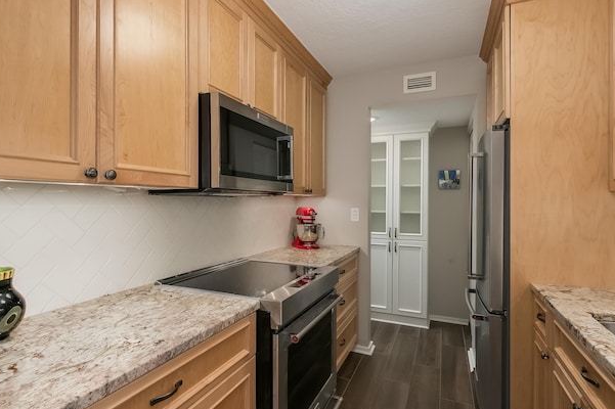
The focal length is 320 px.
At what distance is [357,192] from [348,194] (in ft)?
0.29

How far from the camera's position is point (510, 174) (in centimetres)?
164

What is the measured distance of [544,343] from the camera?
56.2 inches

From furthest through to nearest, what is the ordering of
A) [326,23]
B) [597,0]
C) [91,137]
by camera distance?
[326,23], [597,0], [91,137]

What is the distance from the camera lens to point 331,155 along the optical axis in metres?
2.95

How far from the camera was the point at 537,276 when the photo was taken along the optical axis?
160 cm

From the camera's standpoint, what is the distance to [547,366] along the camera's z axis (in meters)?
1.41

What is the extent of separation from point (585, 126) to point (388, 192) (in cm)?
215

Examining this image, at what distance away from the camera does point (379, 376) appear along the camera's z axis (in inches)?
96.7

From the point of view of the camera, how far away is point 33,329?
998 millimetres

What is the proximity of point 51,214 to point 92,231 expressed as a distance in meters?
0.16

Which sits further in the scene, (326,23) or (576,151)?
(326,23)

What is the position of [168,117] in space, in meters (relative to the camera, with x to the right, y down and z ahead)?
(-0.56, -0.35, 1.27)

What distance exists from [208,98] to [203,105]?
4 cm

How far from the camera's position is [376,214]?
381 centimetres

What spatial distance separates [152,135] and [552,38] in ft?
6.41

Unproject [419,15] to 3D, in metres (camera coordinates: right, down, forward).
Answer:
(0.69, -1.16, 1.91)

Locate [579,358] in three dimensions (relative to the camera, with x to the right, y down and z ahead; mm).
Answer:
(950, 536, 1095)

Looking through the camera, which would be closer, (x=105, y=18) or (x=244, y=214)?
(x=105, y=18)

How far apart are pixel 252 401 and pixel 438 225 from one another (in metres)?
3.14

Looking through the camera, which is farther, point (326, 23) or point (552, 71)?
point (326, 23)

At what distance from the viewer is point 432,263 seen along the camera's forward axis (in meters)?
3.82

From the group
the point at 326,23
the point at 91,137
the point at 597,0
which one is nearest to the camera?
the point at 91,137
